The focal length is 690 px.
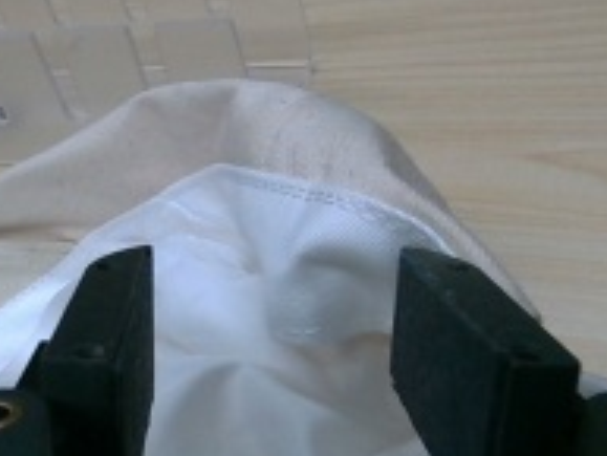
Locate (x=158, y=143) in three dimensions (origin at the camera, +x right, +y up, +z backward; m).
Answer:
(-0.041, 0.024, -0.189)

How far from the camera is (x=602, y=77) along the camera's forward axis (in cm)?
25.9

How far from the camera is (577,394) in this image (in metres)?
0.073

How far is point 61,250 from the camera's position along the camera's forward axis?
0.226 m

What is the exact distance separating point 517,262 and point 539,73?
0.088 metres

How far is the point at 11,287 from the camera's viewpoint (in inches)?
8.93

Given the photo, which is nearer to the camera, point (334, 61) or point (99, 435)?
point (99, 435)

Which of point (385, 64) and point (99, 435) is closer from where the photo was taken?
point (99, 435)

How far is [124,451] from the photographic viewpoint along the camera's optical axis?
0.235 ft

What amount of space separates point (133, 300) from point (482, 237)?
15.8 centimetres

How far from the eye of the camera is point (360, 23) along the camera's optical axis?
30.8cm

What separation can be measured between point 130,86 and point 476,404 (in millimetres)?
194

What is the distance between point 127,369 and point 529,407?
4.3 centimetres

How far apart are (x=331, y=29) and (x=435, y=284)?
240 millimetres

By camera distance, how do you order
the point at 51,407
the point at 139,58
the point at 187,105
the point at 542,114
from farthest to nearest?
the point at 542,114, the point at 139,58, the point at 187,105, the point at 51,407

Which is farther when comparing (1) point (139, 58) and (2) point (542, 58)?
(2) point (542, 58)

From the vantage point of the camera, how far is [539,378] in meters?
0.072

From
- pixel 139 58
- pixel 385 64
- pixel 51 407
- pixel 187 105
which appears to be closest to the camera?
pixel 51 407

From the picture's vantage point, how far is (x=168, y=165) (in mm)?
193

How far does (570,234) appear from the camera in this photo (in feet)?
0.715

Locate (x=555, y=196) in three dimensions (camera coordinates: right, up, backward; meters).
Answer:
(0.079, 0.010, -0.228)

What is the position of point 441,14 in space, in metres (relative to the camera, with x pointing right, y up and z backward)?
(0.057, 0.090, -0.301)

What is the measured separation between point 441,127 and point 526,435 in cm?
19.6
